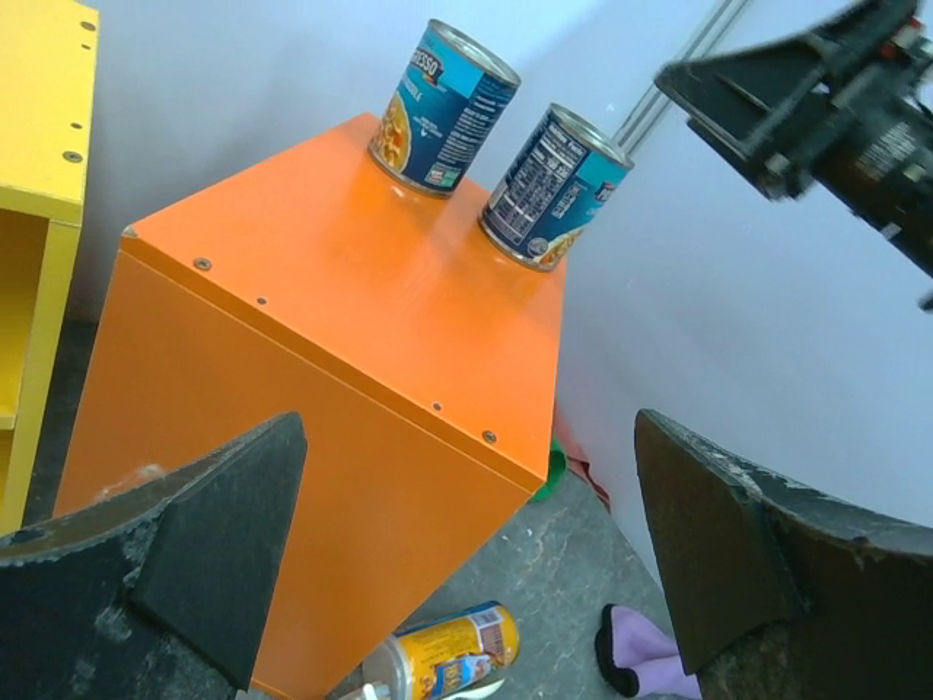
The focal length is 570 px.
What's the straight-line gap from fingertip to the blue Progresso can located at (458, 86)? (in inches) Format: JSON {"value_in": 13.7}
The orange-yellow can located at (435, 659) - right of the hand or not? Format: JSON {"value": false}
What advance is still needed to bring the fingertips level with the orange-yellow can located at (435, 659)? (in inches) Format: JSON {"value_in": 1.1}
